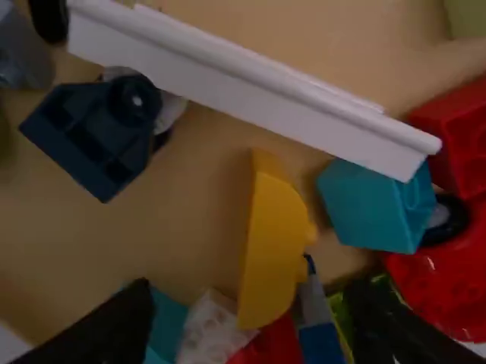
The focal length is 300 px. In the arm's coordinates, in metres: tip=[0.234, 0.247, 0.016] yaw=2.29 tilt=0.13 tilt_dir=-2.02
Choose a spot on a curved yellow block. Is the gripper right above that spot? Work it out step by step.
Curved yellow block: at (272, 246)
Where the gripper would land: (252, 271)
Error right in the image ≈ 0.008 m
Error up in the image ≈ 0.010 m
Image right, in the arm's axes = (cos(yaw), sin(yaw)) = (cos(2.29), sin(2.29)) = (-0.659, 0.752)
Image up, in the arm's axes = (-sin(yaw), cos(yaw)) = (-0.752, -0.659)
Move = error right × image right + error up × image up = 0.008 × (-0.659, 0.752) + 0.010 × (-0.752, -0.659) = (-0.013, -0.001) m
New position = tip + move = (0.234, 0.247) + (-0.013, -0.001) = (0.221, 0.246) m
Length of the move = √((-0.013)² + (-0.001)²) = 0.013 m
Lined up (within 0.02 m)? 0.013 < 0.02, so yes
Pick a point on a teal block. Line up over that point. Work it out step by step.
Teal block: at (368, 203)
Where the gripper would land: (252, 271)
Error right in the image ≈ 0.041 m
Error up in the image ≈ 0.023 m
Image right, in the arm's axes = (cos(yaw), sin(yaw)) = (cos(2.29), sin(2.29)) = (-0.659, 0.752)
Image up, in the arm's axes = (-sin(yaw), cos(yaw)) = (-0.752, -0.659)
Move = error right × image right + error up × image up = 0.041 × (-0.659, 0.752) + 0.023 × (-0.752, -0.659) = (-0.044, 0.016) m
New position = tip + move = (0.234, 0.247) + (-0.044, 0.016) = (0.190, 0.263) m
Length of the move = √((-0.044)² + 0.016²) = 0.047 m
Lined up to begin with (within 0.02 m)? 0.047 ≥ 0.02, so no
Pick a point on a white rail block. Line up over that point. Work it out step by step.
White rail block: at (243, 85)
Where the gripper would land: (252, 271)
Error right in the image ≈ -0.001 m
Error up in the image ≈ 0.062 m
Image right, in the arm's axes = (cos(yaw), sin(yaw)) = (cos(2.29), sin(2.29)) = (-0.659, 0.752)
Image up, in the arm's axes = (-sin(yaw), cos(yaw)) = (-0.752, -0.659)
Move = error right × image right + error up × image up = -0.001 × (-0.659, 0.752) + 0.062 × (-0.752, -0.659) = (-0.046, -0.042) m
New position = tip + move = (0.234, 0.247) + (-0.046, -0.042) = (0.188, 0.205) m
Length of the move = √((-0.046)² + (-0.042)²) = 0.062 m
Lined up to begin with (within 0.02 m)? 0.062 ≥ 0.02, so no
